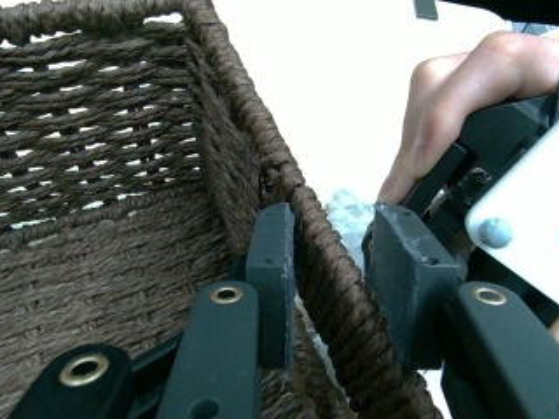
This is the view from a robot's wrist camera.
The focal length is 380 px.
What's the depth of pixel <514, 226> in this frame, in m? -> approx. 0.09 m
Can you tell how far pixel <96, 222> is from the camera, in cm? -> approx. 22 cm
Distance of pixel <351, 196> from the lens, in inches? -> approx. 10 in
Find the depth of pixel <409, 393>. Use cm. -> approx. 8 cm
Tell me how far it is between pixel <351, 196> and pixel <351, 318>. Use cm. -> approx. 16 cm
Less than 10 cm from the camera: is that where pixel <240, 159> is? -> no
